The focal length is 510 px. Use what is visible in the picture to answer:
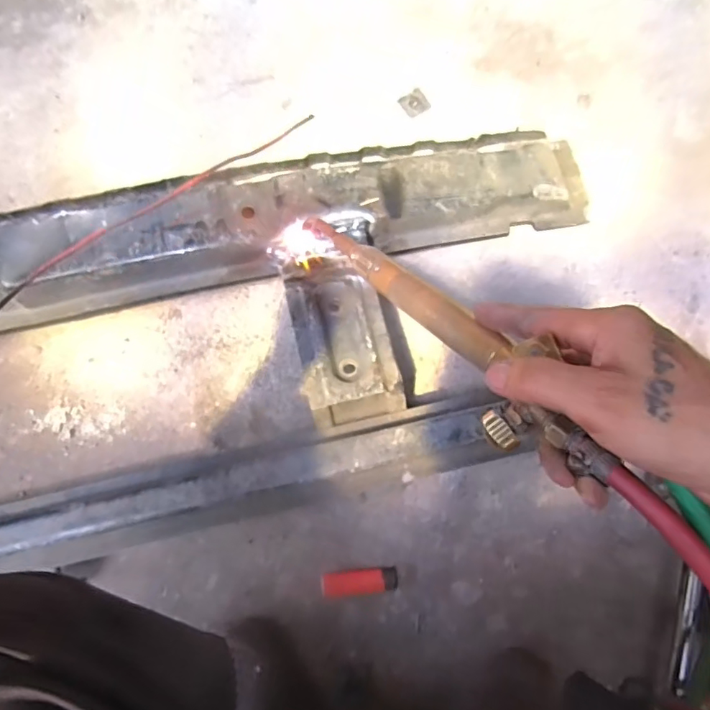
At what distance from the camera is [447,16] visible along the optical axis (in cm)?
68.9

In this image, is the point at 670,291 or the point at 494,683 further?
the point at 670,291

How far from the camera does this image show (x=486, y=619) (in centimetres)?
54.6

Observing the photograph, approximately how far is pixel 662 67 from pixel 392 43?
36.0cm

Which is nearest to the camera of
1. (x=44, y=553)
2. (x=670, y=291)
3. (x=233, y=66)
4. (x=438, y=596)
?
(x=44, y=553)

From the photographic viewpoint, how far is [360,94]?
669 mm

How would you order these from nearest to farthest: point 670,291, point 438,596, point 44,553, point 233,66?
point 44,553, point 438,596, point 670,291, point 233,66

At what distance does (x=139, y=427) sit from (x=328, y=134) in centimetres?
43.0

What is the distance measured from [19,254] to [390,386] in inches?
15.49

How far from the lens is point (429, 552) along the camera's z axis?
562 mm

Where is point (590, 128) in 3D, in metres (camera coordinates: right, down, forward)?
(0.305, -0.293, 0.662)

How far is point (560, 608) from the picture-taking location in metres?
0.550

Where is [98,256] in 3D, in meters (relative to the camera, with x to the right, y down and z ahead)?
(-0.256, -0.098, 0.511)

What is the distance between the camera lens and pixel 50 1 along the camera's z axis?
0.696 m

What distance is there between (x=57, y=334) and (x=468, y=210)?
49.4 cm

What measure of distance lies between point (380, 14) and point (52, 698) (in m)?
0.789

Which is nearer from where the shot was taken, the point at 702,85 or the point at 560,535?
the point at 560,535

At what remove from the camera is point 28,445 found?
22.63 inches

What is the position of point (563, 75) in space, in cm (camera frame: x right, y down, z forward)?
(27.8, -37.1, 67.9)

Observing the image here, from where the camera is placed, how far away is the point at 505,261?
62.4 centimetres

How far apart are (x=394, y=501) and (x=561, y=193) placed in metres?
0.398

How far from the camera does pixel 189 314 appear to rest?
2.003ft
